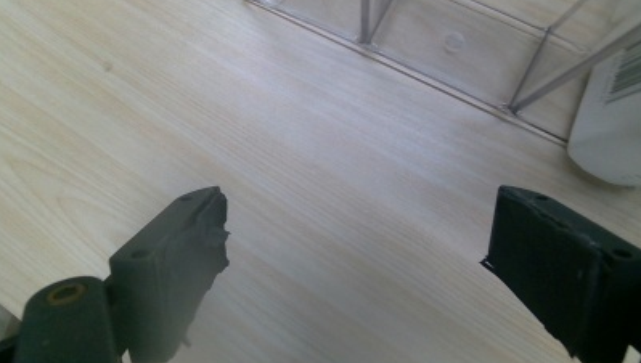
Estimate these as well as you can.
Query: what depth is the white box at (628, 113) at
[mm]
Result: It's about 126 mm away.
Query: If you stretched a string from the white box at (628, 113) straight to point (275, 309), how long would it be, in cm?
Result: About 17.5 cm.
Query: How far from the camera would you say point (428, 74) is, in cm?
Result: 17.9 cm, roughly.
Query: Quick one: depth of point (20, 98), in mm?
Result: Looks like 213 mm.
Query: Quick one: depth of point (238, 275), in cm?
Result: Depth: 18.7 cm.
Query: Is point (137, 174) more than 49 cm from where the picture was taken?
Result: no
